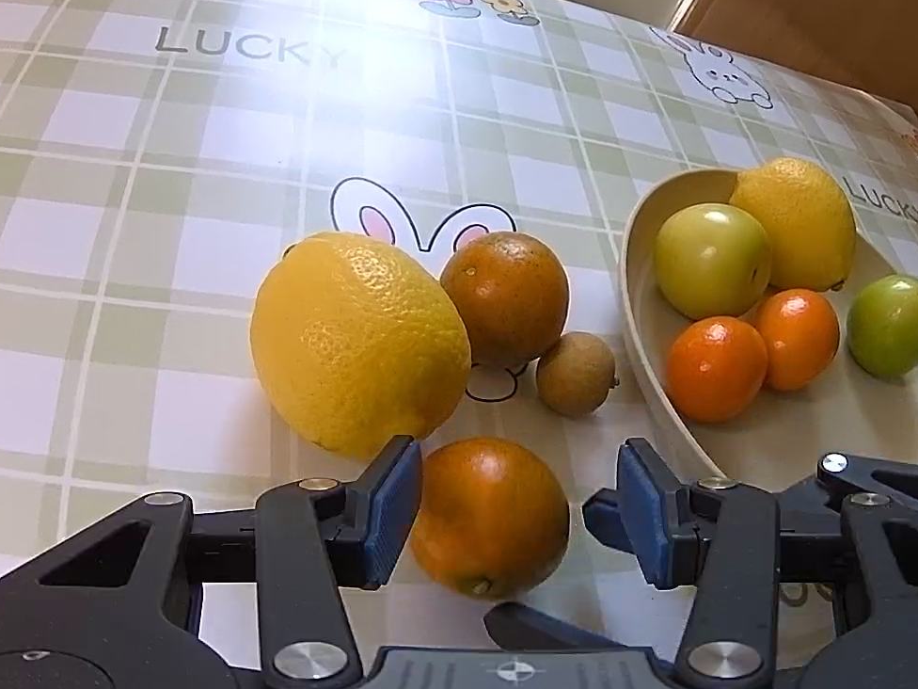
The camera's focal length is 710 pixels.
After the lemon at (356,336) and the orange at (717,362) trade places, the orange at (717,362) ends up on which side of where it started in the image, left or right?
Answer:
Left.
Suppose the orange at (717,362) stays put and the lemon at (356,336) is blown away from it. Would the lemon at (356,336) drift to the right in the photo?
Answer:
No.
